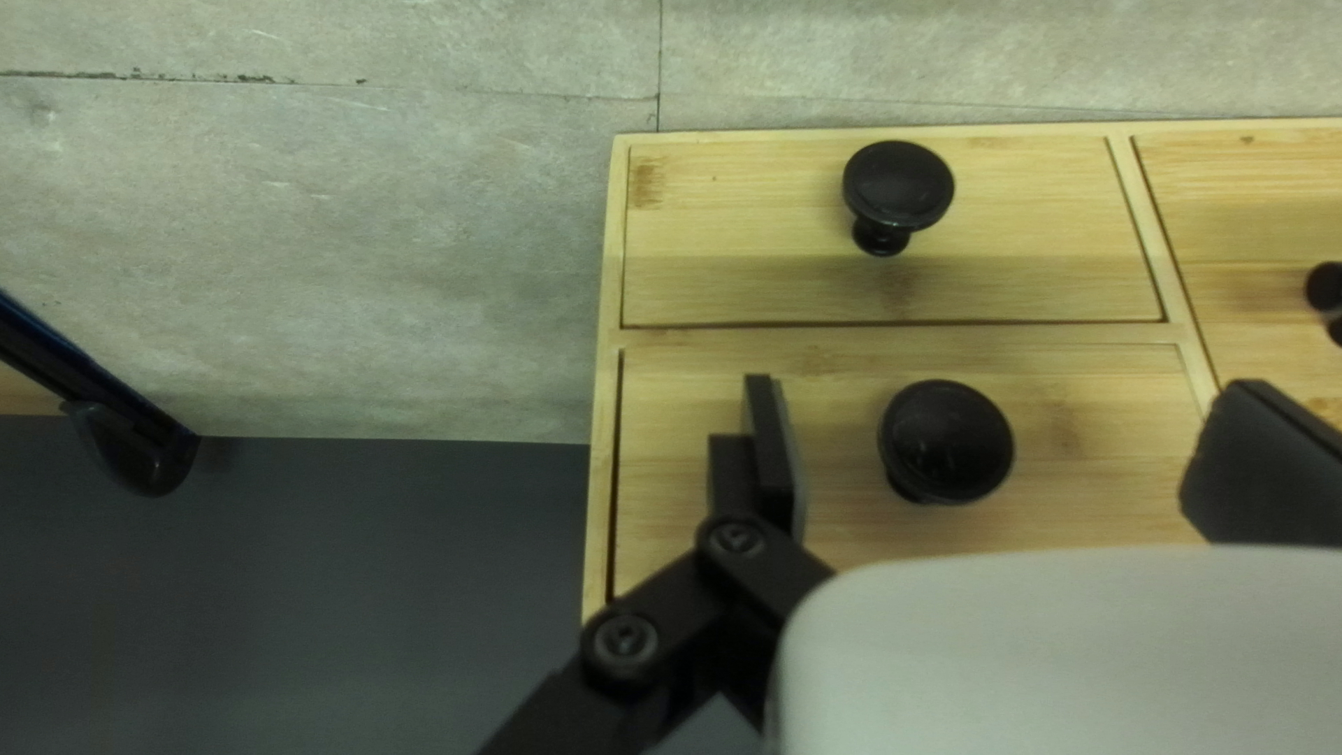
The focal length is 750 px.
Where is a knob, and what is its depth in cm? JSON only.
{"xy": [946, 440], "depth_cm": 17.6}
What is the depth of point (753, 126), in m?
0.256
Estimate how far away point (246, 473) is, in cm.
52.2
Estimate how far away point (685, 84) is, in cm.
24.0
